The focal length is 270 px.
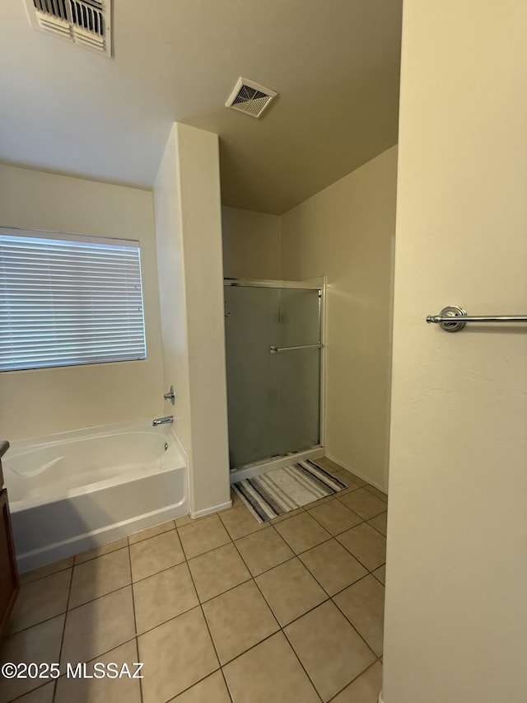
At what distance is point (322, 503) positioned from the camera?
1.97 metres

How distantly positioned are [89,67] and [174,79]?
37cm

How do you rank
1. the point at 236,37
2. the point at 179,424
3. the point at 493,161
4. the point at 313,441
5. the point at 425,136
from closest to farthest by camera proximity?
the point at 493,161 < the point at 425,136 < the point at 236,37 < the point at 179,424 < the point at 313,441

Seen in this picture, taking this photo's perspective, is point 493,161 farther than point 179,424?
No

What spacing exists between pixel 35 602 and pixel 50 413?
51.1 inches

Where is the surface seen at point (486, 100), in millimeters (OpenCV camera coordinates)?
(444, -499, 542)

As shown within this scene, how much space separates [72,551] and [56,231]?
87.9 inches

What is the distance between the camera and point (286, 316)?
249cm

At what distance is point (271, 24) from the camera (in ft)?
3.47

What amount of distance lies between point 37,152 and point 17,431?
2.00 m

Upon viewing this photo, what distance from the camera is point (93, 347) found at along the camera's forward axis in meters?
2.34

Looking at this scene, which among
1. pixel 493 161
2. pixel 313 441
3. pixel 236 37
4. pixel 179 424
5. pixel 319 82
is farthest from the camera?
pixel 313 441

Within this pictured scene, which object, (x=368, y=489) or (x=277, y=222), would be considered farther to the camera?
(x=277, y=222)

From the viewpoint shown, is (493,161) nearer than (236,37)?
Yes

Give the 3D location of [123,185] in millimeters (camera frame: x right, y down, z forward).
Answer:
(-1196, -1410, 2314)

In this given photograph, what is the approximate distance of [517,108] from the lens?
0.51 metres

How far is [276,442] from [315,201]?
2.26 m

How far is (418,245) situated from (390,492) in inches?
27.6

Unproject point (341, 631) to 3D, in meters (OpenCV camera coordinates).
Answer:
(0.33, 1.18, 1.15)

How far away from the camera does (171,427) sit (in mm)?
2273

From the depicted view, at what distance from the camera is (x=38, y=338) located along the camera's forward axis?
2.15 meters

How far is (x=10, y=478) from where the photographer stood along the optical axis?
1812mm

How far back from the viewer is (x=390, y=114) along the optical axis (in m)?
1.52
